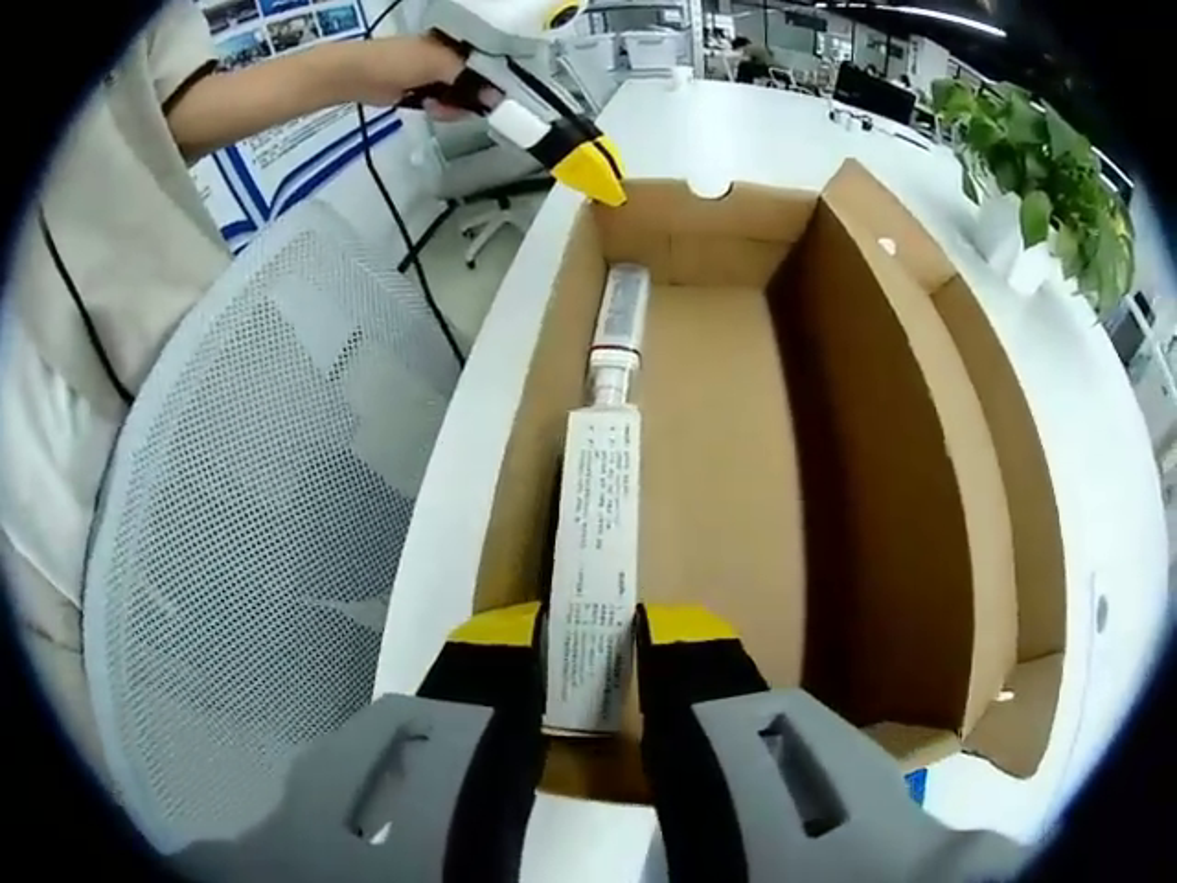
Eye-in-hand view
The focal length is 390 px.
Measured across, the white carton at 594,574 comes to 25 mm.
From the lens, the white carton at 594,574 is about 116 mm away.
